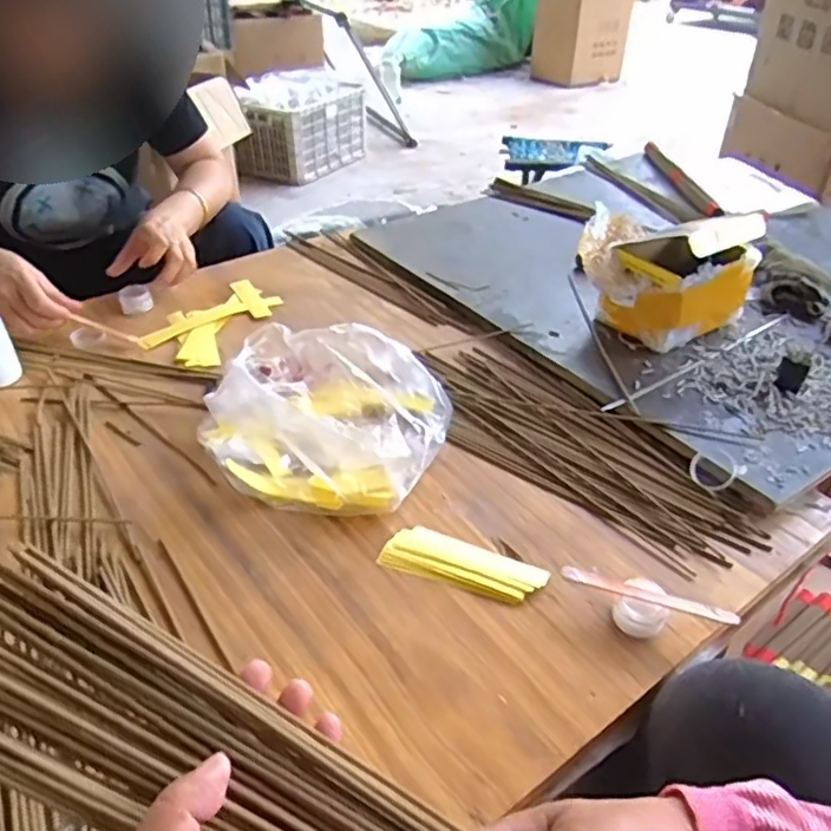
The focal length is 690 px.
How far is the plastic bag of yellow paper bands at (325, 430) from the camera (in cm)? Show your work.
Endpoints: (198, 428), (449, 427)
Real span ≈ 23.2 cm
Apparent span = √((449 - 198)² + (428 - 427)²) = 251 px
Distance = focal length × real span / apparent span = 690 × 23.2 / 251 = 63.8 cm
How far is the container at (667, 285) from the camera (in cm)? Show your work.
Endpoints: (576, 258), (761, 258)
Real span ≈ 21.6 cm
Apparent span = 761 - 576 = 185 px
Distance = focal length × real span / apparent span = 690 × 21.6 / 185 = 80.6 cm
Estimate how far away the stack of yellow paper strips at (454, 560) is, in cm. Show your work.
Endpoints: (387, 541), (543, 588)
Real span ≈ 12.9 cm
Apparent span = √((543 - 387)² + (588 - 541)²) = 163 px
Distance = focal length × real span / apparent span = 690 × 12.9 / 163 = 54.6 cm
